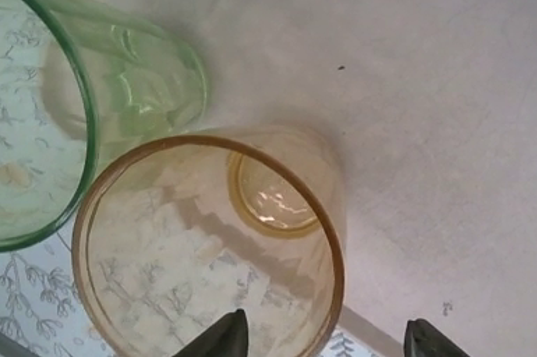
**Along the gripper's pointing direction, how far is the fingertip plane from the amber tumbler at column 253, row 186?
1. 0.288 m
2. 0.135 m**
2.

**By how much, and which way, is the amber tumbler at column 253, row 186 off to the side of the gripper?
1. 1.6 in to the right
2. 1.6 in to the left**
2.

